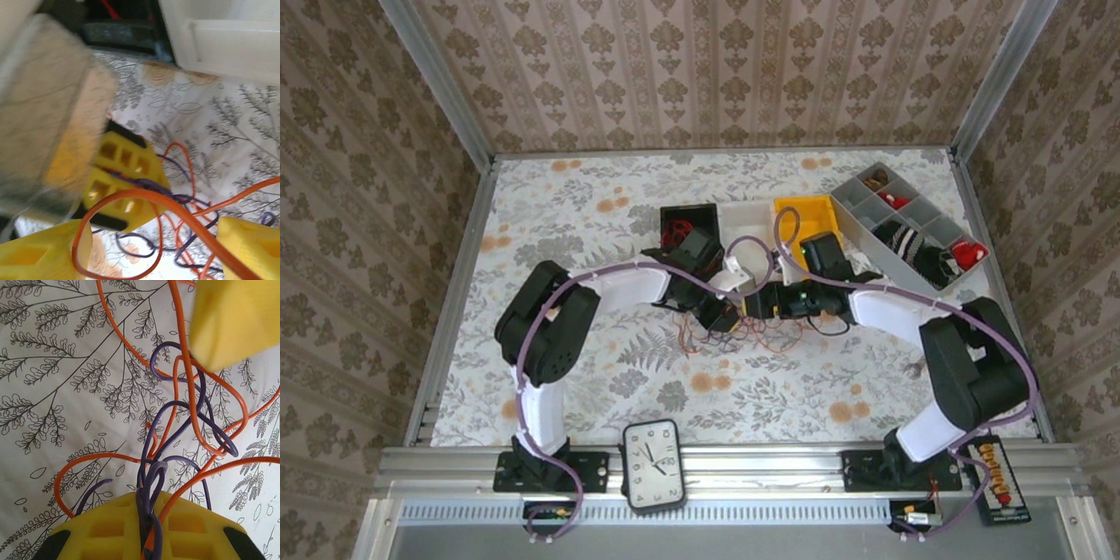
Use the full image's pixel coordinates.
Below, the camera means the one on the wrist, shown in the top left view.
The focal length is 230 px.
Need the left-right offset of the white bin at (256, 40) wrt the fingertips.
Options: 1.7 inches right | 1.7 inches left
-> 1.7 inches right
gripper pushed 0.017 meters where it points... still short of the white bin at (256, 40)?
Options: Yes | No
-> Yes
